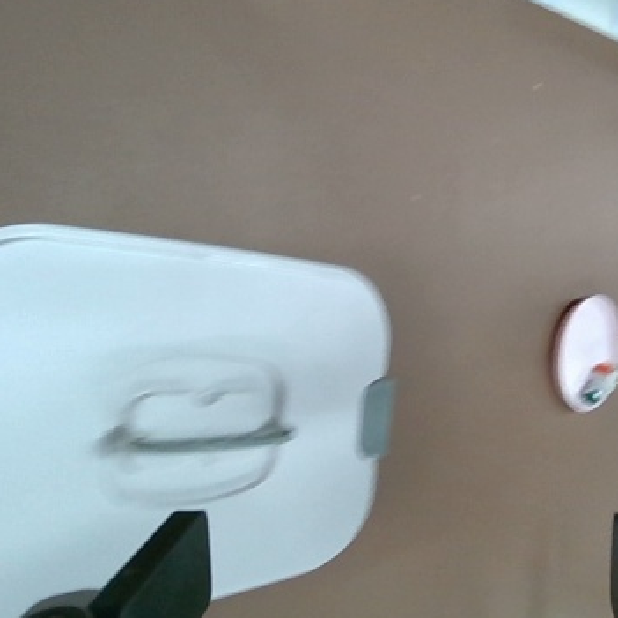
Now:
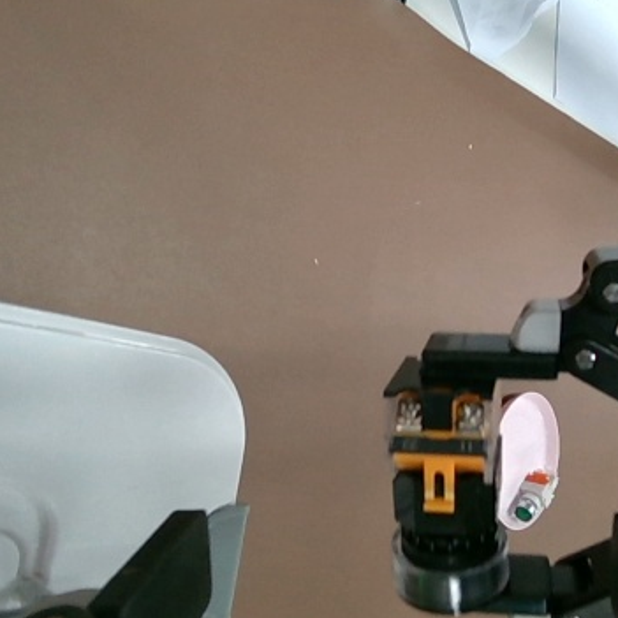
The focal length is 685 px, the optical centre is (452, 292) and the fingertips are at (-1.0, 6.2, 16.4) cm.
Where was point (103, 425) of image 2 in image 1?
[302, 325]
